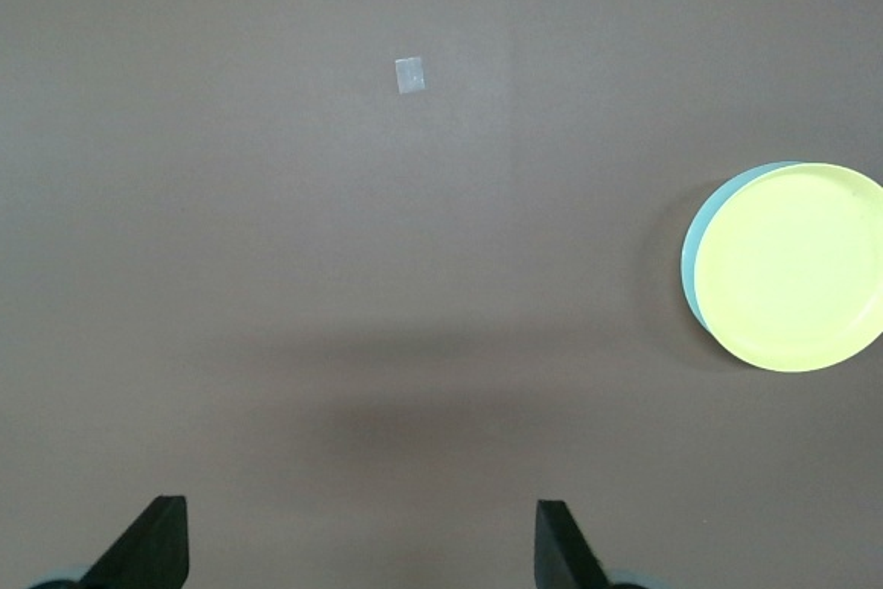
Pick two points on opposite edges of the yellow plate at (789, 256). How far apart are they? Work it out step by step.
True span ~ 18.6 cm
Edges: (788, 168), (788, 370)
Apparent span = 370 - 168 = 202 px
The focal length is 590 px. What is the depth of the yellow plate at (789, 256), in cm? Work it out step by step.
Distance = focal length * true span / apparent span = 590 * 18.6 / 202 = 54.3 cm
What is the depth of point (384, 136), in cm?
54.7
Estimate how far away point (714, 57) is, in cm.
52.2
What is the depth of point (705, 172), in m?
0.54
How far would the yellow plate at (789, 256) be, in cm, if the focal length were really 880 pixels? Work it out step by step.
Distance = focal length * true span / apparent span = 880 * 18.6 / 202 = 81.0 cm
